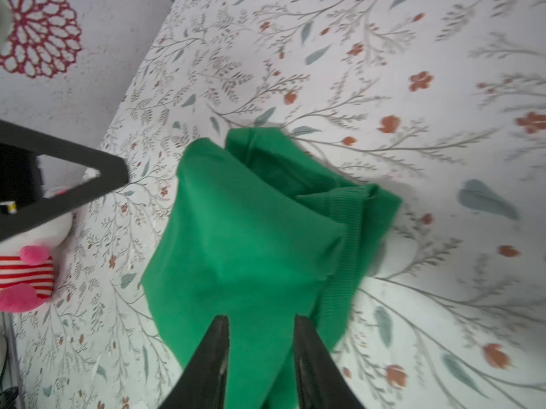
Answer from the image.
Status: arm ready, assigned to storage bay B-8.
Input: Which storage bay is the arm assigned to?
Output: Bay B-8
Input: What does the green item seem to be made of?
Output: Soft fabric
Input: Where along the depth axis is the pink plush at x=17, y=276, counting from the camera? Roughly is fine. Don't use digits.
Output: Three hundred thirty-seven millimetres
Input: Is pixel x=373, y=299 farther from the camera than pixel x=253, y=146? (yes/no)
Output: No
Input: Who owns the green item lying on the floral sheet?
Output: I can't tell who owns it from the photo.
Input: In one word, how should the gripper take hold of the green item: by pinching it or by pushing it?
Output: Pinching
